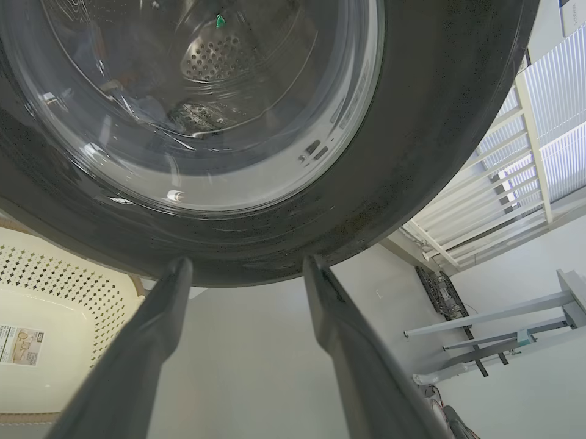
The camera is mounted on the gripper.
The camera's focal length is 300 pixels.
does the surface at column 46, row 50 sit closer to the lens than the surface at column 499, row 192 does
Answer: yes
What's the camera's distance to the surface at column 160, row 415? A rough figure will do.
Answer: 47 cm
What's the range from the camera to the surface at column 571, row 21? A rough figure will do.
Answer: 29 cm
